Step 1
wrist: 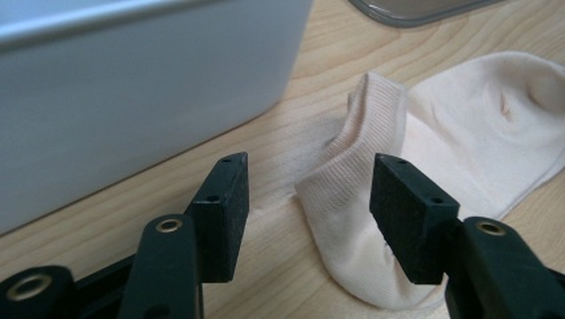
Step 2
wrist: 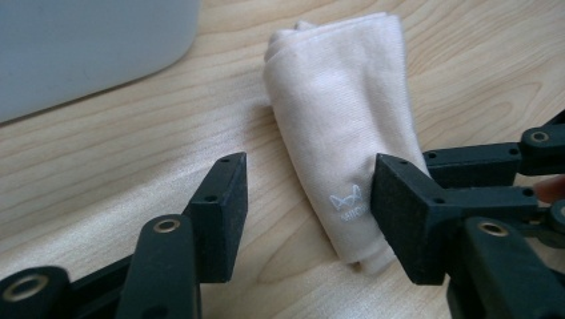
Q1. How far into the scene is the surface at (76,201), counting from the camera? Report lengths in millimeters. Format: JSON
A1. {"result_mm": 97}

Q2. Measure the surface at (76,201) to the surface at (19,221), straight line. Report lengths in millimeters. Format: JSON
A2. {"result_mm": 16}

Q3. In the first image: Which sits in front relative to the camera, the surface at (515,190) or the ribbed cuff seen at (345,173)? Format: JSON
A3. {"result": "ribbed cuff seen at (345,173)"}

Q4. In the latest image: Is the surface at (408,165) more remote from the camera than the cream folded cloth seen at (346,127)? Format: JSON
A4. {"result": false}

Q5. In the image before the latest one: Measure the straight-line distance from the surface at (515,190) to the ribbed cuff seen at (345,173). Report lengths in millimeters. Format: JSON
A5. {"result_mm": 113}

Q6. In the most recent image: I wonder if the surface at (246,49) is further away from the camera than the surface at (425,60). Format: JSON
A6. {"result": false}

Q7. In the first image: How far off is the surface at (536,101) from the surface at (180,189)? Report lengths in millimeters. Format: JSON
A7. {"result_mm": 213}

